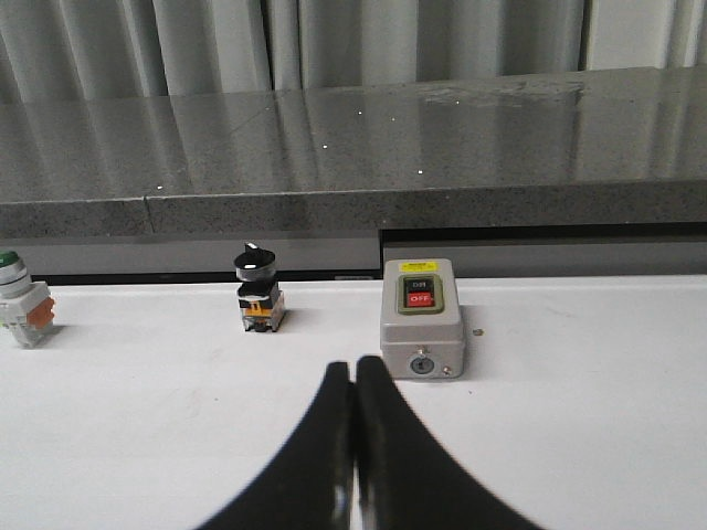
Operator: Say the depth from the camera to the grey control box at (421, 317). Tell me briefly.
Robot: Somewhere near 38.3 cm.
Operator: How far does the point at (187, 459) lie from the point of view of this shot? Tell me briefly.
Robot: It's about 34.7 cm away.
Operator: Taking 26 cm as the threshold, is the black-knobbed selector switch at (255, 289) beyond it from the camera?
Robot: Yes
